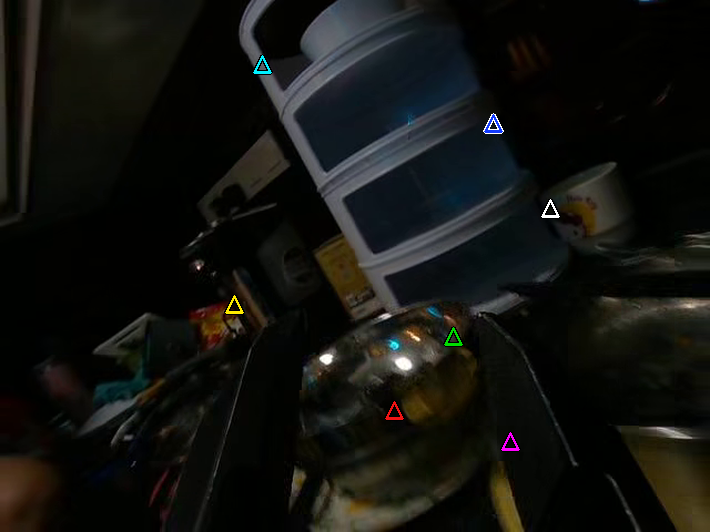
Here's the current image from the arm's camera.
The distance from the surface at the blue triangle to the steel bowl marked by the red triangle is 0.377 meters.
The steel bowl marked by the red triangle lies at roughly 0.250 meters from the camera.
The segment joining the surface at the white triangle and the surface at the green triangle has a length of 0.300 meters.
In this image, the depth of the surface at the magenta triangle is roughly 0.088 meters.
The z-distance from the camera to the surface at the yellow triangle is 0.719 meters.
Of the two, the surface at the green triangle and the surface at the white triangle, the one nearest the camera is the surface at the green triangle.
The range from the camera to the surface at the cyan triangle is 0.557 meters.
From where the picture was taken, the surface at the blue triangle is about 0.508 meters away.
